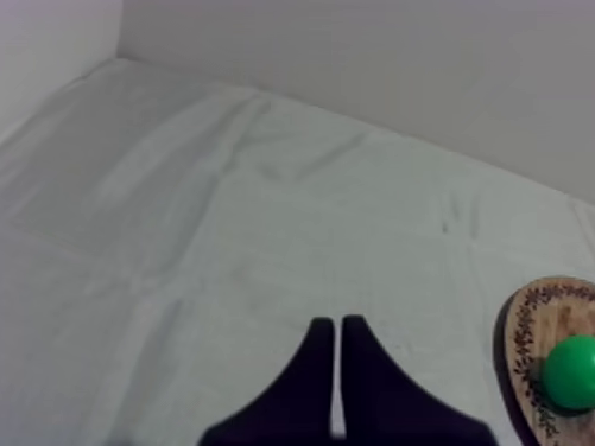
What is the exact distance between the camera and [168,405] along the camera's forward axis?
0.275 m

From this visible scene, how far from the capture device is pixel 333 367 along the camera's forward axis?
95 millimetres

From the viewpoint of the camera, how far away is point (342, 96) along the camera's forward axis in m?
0.653

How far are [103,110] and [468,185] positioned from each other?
19.11 inches

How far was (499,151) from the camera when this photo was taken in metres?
0.644

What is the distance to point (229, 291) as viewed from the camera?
1.194ft

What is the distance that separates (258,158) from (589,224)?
0.490 m

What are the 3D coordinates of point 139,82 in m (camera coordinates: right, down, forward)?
(-0.229, -0.202, 0.614)

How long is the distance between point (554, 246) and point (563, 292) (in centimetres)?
10.6

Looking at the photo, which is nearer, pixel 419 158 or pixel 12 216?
pixel 12 216

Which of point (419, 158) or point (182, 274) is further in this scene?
point (419, 158)

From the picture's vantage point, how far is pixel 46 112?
0.510 meters

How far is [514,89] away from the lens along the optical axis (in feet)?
1.933

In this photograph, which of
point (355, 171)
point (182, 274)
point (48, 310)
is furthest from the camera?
point (355, 171)

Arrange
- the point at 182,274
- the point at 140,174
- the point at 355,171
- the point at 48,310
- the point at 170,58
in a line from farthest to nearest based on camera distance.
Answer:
the point at 170,58 > the point at 355,171 > the point at 140,174 > the point at 182,274 > the point at 48,310

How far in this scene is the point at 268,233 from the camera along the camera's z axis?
427 mm

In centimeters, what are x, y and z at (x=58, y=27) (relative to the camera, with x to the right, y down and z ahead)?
(-31.7, -25.5, 50.6)

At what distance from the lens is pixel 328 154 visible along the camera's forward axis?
0.564m

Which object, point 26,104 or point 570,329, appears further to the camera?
point 26,104

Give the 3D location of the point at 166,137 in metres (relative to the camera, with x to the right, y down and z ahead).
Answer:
(-0.154, -0.101, 0.518)

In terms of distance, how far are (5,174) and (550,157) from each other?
0.733 meters

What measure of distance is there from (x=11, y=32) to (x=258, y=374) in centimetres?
45.9

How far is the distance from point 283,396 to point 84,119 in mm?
532
